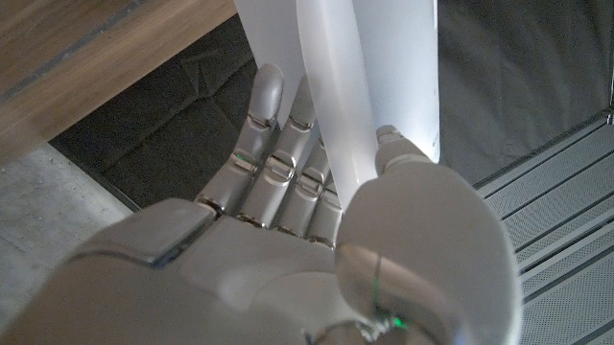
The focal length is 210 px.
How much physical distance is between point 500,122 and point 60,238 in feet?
4.308

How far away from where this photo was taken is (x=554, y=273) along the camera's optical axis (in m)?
1.166

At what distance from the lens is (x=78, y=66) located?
1.017 ft

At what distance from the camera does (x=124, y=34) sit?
307 millimetres

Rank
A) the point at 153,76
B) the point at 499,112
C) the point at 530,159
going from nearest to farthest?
the point at 153,76
the point at 499,112
the point at 530,159

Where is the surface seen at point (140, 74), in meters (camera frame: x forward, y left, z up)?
(0.481, 0.384, 0.221)

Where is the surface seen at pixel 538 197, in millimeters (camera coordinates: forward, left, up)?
(1439, -1539, -111)

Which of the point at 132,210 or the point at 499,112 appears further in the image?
the point at 499,112

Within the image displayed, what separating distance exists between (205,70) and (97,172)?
40.0 centimetres

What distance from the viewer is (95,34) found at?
0.891 ft

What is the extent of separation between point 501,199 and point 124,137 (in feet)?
6.757

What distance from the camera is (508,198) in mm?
1480

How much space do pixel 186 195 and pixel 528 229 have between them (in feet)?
6.174

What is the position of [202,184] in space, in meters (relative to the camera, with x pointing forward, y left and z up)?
(0.650, 0.329, -0.012)

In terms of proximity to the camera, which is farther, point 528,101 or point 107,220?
point 528,101

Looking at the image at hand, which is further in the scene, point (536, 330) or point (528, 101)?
point (536, 330)

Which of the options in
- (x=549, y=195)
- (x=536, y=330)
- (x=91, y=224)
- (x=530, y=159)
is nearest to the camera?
(x=91, y=224)

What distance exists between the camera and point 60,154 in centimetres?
55.6

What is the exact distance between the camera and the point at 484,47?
635 millimetres

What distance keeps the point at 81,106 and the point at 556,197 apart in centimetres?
231.8

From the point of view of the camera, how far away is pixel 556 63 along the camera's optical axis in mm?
694

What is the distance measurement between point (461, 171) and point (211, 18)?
894 mm

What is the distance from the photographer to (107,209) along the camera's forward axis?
2.032 feet
